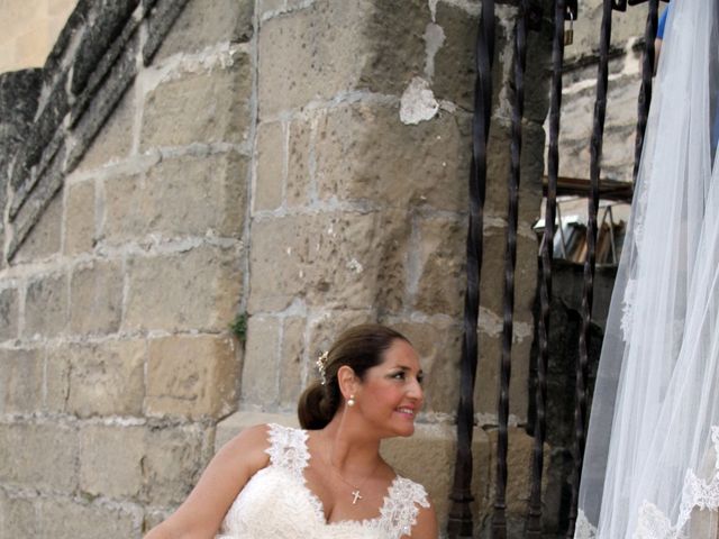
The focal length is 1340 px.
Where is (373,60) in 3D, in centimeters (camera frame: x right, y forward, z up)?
(4, 382, 60)

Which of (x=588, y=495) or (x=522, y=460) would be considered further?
(x=522, y=460)

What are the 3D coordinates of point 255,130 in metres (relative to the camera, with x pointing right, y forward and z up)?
(-0.33, 4.25, 0.44)

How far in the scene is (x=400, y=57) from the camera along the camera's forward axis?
3871mm

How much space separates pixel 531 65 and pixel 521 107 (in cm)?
32

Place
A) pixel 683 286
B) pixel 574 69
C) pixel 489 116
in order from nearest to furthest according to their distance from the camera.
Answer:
pixel 683 286
pixel 489 116
pixel 574 69

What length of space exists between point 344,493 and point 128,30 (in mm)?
2040

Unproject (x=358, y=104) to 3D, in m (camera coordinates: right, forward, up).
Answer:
(0.00, 3.83, 0.47)

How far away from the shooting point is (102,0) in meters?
4.98

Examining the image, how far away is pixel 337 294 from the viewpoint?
3834 millimetres

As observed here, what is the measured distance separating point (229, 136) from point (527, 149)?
3.10ft

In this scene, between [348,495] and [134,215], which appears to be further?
[134,215]

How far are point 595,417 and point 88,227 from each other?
2.33 meters

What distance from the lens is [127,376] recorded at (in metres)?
4.67

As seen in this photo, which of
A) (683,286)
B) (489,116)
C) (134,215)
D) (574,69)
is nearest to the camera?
(683,286)

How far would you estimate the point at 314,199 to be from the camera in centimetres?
393

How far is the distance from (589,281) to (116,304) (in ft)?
5.94

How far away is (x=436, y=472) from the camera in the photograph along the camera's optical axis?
382 cm

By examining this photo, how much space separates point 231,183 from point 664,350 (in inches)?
66.4

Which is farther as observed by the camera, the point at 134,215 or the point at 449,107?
the point at 134,215

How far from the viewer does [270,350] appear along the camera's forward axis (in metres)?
4.07

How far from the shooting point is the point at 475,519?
3891mm

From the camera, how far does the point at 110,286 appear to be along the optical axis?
4793 mm
